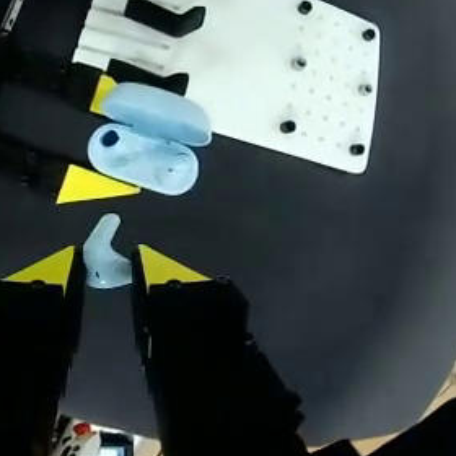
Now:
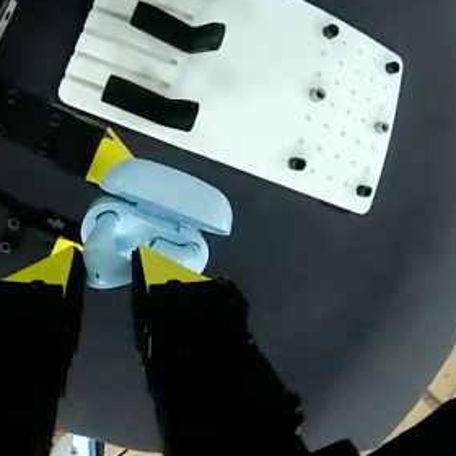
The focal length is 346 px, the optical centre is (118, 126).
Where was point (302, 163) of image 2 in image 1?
[292, 125]
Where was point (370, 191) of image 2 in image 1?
[363, 149]
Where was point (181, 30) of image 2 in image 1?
[169, 17]
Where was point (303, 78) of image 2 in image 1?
[284, 51]
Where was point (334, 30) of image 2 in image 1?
[308, 6]
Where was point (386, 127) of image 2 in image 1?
[370, 89]
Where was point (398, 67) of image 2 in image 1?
[374, 34]
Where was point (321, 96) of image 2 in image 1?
[303, 65]
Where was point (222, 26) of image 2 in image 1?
[202, 8]
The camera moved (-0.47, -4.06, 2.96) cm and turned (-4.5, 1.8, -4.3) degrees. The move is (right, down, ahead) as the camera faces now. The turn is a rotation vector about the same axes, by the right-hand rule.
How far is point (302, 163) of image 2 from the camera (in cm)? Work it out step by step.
In image 1: (292, 125)
Lens distortion: too large to triangulate
Estimated depth ≈ 24.6 cm
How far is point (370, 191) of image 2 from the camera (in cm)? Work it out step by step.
In image 1: (363, 149)
Lens distortion: too large to triangulate
Estimated depth ≈ 24.1 cm
